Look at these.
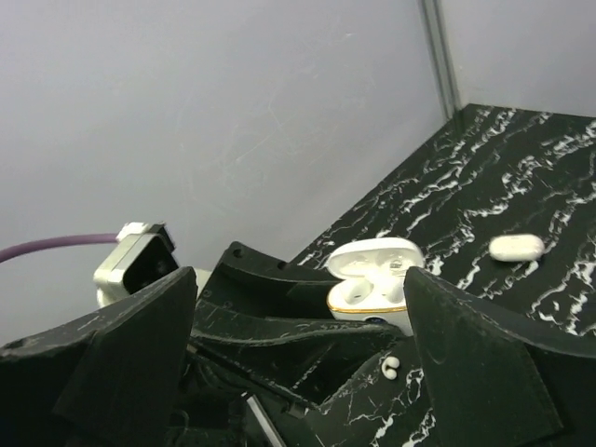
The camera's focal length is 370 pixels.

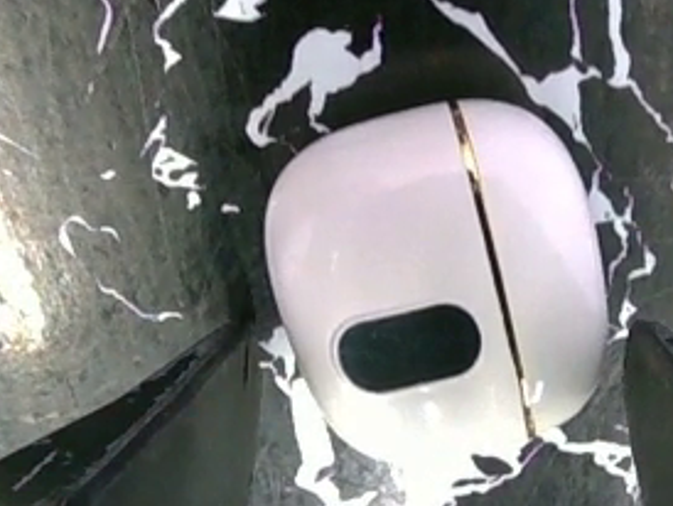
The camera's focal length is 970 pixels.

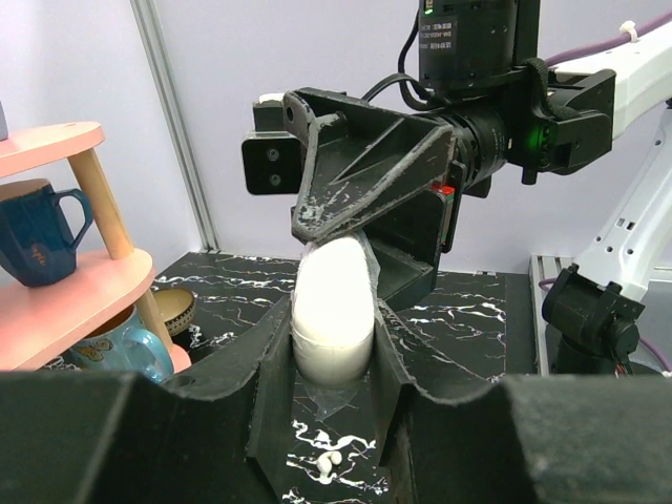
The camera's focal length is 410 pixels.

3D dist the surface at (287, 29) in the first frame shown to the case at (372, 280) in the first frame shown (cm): 54.2
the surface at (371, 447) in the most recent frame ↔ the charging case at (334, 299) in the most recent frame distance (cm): 40.9
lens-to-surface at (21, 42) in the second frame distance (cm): 13.1
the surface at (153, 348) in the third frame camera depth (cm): 47.9
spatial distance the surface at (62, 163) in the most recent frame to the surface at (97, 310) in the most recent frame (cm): 39.2
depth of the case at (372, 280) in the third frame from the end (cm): 19.5
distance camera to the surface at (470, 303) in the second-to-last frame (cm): 13.2
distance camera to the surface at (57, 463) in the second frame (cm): 9.4
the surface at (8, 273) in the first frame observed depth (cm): 52.0
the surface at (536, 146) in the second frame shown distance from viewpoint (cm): 12.8
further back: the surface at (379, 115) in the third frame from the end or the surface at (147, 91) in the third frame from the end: surface at (379, 115) in the third frame from the end
